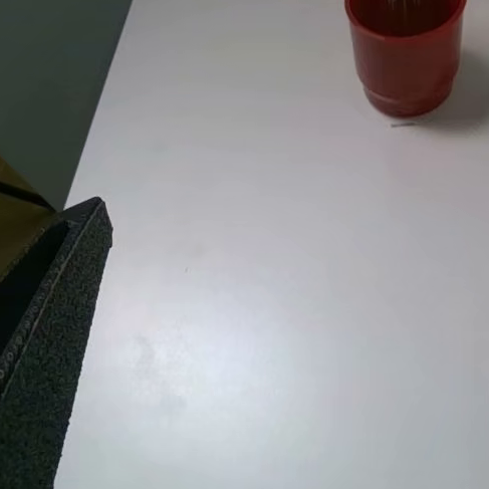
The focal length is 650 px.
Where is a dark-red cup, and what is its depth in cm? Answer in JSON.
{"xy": [407, 40], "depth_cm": 42.1}
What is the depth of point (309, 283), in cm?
44.8
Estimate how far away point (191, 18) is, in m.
0.595
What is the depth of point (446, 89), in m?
0.487
